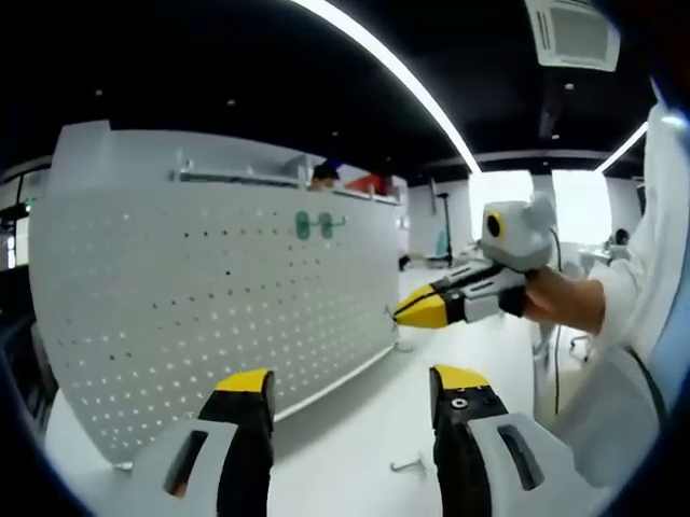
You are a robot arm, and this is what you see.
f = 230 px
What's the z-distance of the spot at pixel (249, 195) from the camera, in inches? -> 11.0 in.
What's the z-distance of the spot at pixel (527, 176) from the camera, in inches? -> 139.6 in.
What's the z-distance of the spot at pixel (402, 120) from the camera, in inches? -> 115.3 in.
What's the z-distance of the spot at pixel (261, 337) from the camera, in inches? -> 11.7 in.
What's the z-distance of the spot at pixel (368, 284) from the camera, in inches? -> 19.0 in.
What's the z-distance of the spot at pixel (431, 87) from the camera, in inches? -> 83.5 in.
